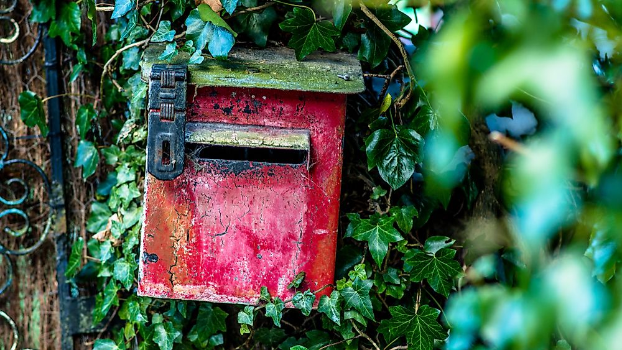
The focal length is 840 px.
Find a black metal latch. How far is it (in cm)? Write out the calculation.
Location: (167, 121)
Endpoints: (164, 178), (169, 65)
Span in pixels = sqrt((169 - 164)**2 + (178 - 65)**2) = 113 px
Physical span ~ 14.1 cm
Distance = focal length * physical span / span in pixels = 840 * 14.1 / 113 = 104.8 cm
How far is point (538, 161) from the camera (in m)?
0.578
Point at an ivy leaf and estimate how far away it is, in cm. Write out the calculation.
Location: (308, 33)
Endpoints: (283, 21), (336, 48)
Span in pixels = sqrt((336 - 283)**2 + (48 - 21)**2) = 59 px
Physical span ~ 7.9 cm
Distance = focal length * physical span / span in pixels = 840 * 7.9 / 59 = 112.5 cm
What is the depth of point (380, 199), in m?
1.248
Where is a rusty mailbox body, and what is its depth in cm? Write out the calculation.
Location: (242, 173)
Endpoints: (205, 300), (280, 48)
Span in pixels = sqrt((280 - 205)**2 + (300 - 48)**2) = 263 px
Physical span ~ 33.7 cm
Distance = focal length * physical span / span in pixels = 840 * 33.7 / 263 = 107.6 cm
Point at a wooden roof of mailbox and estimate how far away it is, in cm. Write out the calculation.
Location: (269, 70)
Endpoints: (140, 63), (361, 76)
Span in pixels = sqrt((361 - 140)**2 + (76 - 63)**2) = 221 px
Physical span ~ 28.1 cm
Distance = focal length * physical span / span in pixels = 840 * 28.1 / 221 = 106.8 cm
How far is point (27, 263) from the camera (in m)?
1.455
